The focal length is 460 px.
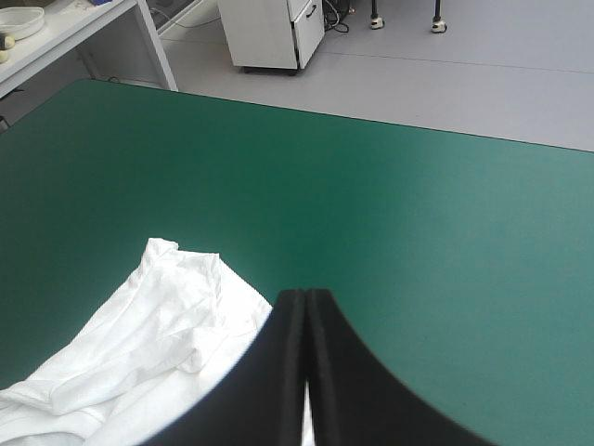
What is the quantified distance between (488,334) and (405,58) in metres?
2.272

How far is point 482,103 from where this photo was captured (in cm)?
209.4

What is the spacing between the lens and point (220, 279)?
52.0 cm

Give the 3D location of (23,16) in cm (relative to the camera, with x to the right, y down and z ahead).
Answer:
(-109.3, -74.3, 185.5)

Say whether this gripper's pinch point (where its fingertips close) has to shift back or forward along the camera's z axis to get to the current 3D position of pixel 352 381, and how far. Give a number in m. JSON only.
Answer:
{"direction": "back", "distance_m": 0.046}

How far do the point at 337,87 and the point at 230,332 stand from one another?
2.050 metres

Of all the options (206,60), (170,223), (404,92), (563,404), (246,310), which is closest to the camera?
(563,404)

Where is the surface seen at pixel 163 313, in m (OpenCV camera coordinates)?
(-0.142, 0.120, 0.494)

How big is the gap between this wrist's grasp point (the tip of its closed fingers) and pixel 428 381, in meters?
0.351

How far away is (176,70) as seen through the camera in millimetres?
2731

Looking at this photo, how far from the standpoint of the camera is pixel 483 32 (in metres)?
2.560

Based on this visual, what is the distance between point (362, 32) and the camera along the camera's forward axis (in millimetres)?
2782

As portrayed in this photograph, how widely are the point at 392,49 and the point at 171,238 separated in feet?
7.504

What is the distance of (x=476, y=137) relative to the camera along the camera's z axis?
0.658m

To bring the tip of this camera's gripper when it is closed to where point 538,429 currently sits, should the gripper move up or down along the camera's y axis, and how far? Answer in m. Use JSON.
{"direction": "down", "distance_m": 0.157}

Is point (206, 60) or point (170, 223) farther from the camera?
point (206, 60)

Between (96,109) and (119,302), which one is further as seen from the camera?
(96,109)

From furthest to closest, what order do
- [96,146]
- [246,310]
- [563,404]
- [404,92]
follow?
[404,92] → [96,146] → [246,310] → [563,404]

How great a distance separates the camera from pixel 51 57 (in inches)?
69.44

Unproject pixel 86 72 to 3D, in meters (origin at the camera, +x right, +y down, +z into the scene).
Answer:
(-1.183, -0.726, 2.614)

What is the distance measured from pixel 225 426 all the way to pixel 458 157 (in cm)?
62.2

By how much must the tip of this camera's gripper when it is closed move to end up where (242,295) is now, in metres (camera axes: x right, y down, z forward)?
(-0.060, 0.071, 0.381)

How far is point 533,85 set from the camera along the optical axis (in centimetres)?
213.6

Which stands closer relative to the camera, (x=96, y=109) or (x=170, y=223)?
(x=170, y=223)

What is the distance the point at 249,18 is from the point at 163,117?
1712 millimetres

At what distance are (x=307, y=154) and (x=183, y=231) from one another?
0.215 m

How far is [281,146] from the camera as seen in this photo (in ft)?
2.327
